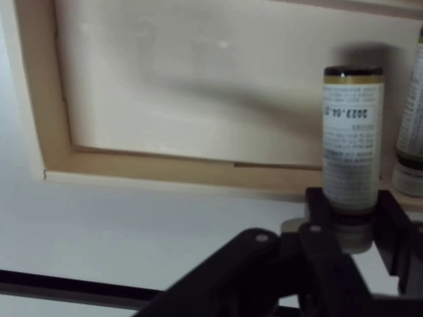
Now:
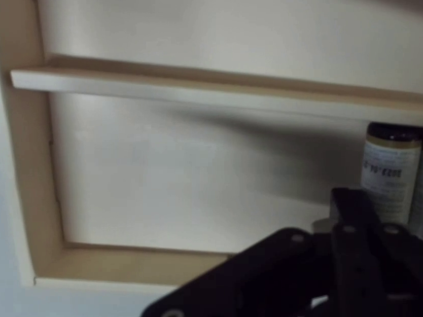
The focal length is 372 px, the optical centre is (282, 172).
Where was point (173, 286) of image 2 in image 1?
[180, 184]
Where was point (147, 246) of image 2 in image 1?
[154, 151]
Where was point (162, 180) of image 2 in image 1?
[167, 80]
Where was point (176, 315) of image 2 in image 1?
on the gripper
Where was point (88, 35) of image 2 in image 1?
out of view
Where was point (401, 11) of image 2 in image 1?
out of view
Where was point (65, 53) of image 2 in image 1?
out of view
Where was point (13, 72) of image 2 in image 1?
out of view
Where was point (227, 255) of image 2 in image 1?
[232, 163]
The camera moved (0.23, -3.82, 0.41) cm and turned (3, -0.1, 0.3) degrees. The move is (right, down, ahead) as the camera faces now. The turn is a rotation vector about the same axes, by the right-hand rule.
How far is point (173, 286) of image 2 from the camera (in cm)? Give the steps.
Same point in image 1: (180, 184)
Lens distortion: small
With the camera's turn undone = (180, 184) rotated by (-3, 0.1, -0.3) degrees = (180, 204)
Disparity in y = 204 - 286 = -82 px
Pixels from centre = 204 - 172 = 32 px
Depth = (focal length * move down - pixels from centre * move ahead) / disparity = (372 * (-3.82) - 32 * 0.41) / (-82) = (-1421.04 - 13.12) / (-82) = -1434.16 / (-82) = 17.5 cm
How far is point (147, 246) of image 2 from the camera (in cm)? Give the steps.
Same point in image 1: (154, 151)
Lens distortion: small
With the camera's turn undone = (154, 151) rotated by (-3, 0.1, -0.3) degrees = (155, 171)
Disparity in y = 171 - 246 = -75 px
Pixels from centre = 171 - 172 = -1 px
Depth = (focal length * move down - pixels from centre * move ahead) / disparity = (372 * (-3.82) - (-1) * 0.41) / (-75) = (-1421.04 - (-0.41)) / (-75) = -1420.63 / (-75) = 18.9 cm
